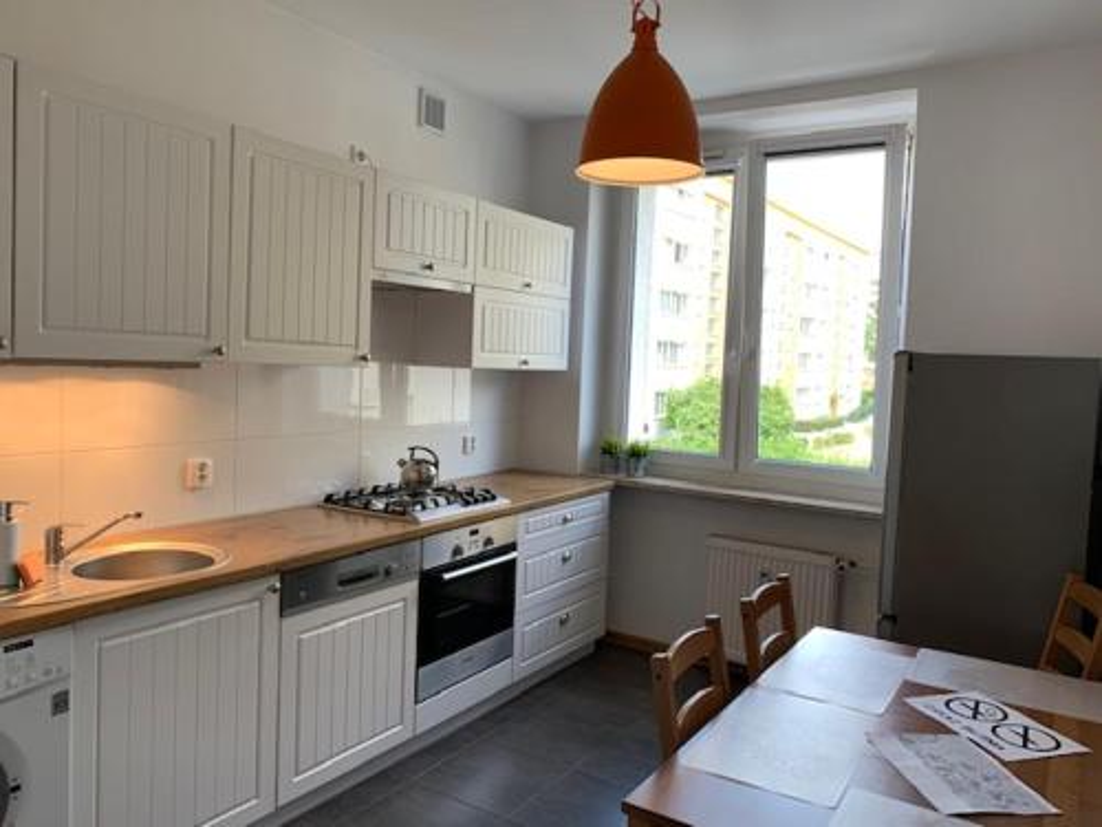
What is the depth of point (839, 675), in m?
1.982
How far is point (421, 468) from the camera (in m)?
3.351
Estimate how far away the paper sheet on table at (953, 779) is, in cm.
150.4
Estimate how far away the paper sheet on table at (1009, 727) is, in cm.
173.0
